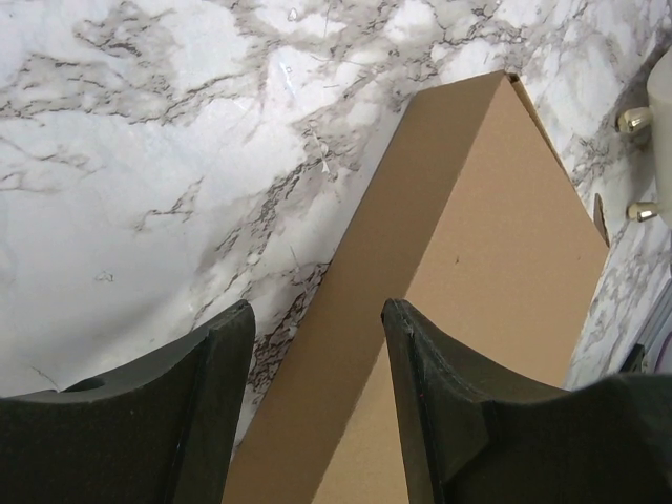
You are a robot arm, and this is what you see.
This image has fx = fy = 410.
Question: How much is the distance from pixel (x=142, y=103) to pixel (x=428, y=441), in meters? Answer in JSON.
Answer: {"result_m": 0.151}

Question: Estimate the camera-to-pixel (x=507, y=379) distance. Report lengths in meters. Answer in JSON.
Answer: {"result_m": 0.076}

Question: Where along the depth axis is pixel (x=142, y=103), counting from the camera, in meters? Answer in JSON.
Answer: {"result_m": 0.154}

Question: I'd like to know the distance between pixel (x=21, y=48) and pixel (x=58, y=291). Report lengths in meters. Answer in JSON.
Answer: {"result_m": 0.080}

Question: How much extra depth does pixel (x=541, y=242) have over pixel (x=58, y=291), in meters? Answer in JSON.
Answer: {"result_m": 0.092}

